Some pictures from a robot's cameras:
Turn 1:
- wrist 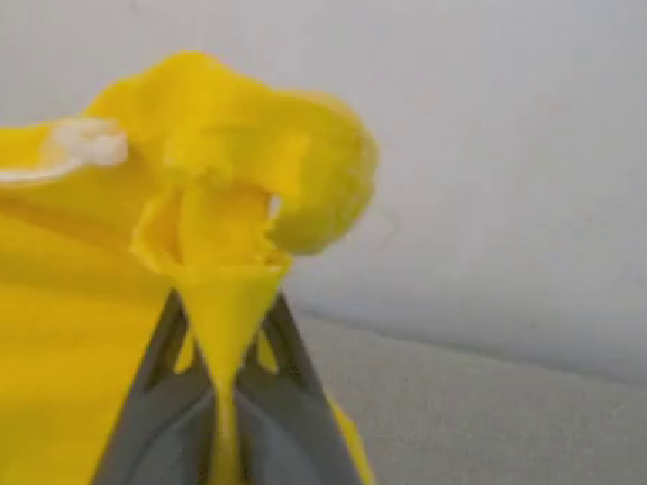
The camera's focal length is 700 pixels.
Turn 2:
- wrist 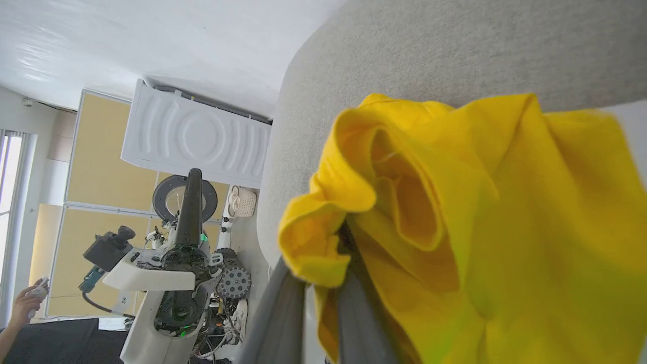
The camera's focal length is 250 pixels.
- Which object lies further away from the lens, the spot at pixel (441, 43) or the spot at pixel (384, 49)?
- The spot at pixel (384, 49)
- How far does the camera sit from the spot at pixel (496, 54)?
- 131 mm
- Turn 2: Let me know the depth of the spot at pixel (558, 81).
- 105 mm
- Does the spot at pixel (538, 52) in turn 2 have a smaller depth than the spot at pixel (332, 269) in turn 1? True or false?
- True
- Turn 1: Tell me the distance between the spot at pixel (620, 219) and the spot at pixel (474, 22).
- 141 mm
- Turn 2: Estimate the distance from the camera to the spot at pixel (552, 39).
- 108 mm
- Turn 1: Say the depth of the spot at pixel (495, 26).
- 338 mm
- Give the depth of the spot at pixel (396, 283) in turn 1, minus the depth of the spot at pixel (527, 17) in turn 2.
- 358 mm
